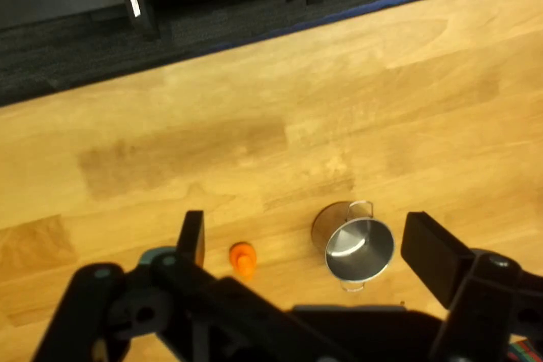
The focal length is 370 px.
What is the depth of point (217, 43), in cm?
120.3
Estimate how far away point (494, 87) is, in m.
0.503
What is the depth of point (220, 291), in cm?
9.2
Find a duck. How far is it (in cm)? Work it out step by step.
Location: (244, 259)
Edge pixels: (229, 260), (256, 260)
Size in pixels = 256 − 229 = 27 px
Real size ≈ 3.9 cm
Distance from the camera = focal length × real size ÷ size in pixels = 370 × 3.9 ÷ 27 = 53.4 cm
